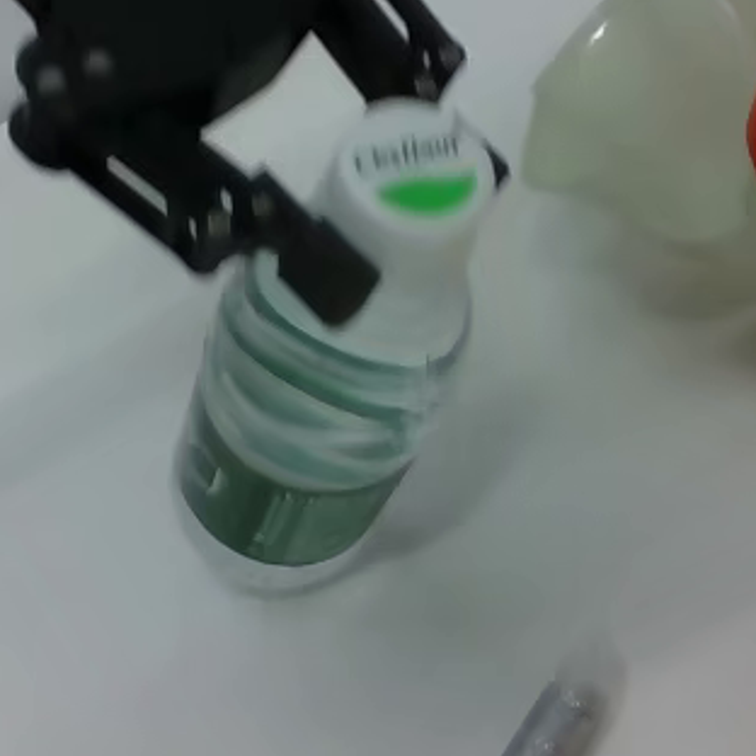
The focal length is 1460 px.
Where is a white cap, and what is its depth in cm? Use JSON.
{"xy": [410, 185], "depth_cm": 30.2}
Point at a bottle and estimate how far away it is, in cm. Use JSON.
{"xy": [308, 417], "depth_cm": 33.4}
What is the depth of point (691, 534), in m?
0.380
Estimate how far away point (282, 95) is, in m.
0.750
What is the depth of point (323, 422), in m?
0.335
